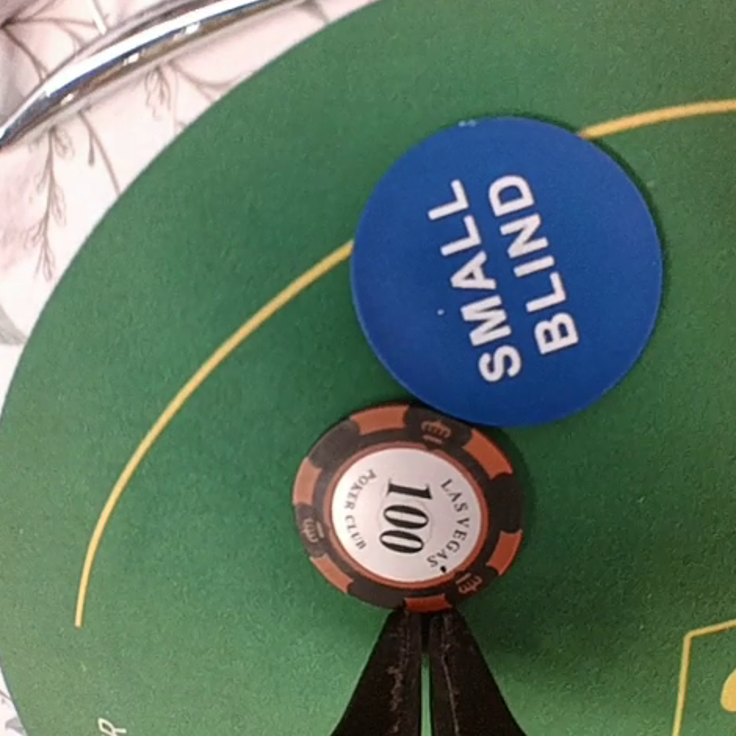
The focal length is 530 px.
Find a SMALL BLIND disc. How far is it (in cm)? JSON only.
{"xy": [506, 266], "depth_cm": 8.0}
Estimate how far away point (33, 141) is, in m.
0.090
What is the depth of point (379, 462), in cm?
8.6
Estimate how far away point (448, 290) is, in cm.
8.1
